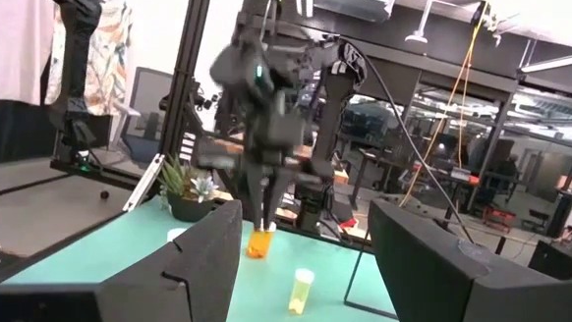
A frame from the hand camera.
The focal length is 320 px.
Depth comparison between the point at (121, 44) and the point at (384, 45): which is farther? the point at (384, 45)
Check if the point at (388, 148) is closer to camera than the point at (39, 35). no
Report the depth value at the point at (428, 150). 364 cm
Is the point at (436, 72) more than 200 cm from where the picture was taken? yes
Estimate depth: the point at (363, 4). 316 cm
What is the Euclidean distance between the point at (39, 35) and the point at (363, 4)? 276 cm
